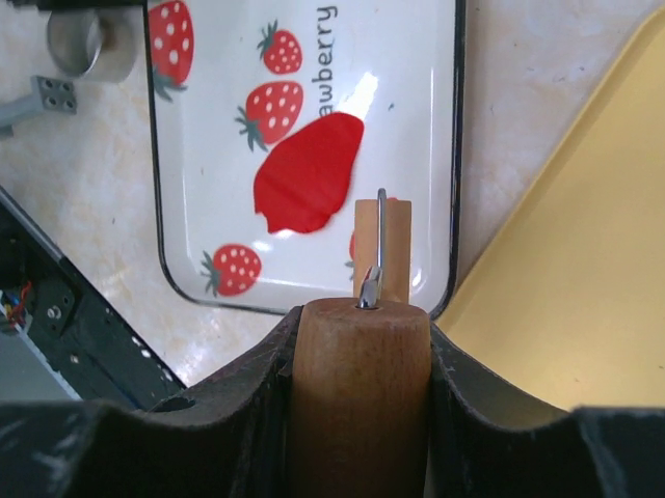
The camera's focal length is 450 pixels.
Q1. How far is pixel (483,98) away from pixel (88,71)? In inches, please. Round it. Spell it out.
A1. Fourteen inches.

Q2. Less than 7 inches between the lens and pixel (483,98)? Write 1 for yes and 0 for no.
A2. 0

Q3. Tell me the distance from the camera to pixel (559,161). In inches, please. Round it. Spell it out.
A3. Eleven inches.

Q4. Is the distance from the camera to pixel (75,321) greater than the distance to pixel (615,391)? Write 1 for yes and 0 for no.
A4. 1

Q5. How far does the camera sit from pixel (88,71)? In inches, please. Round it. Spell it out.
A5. Sixteen inches.

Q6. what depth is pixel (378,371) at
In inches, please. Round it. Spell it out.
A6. Four inches.

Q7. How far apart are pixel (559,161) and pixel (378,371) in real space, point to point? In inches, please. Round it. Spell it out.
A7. Nine inches.

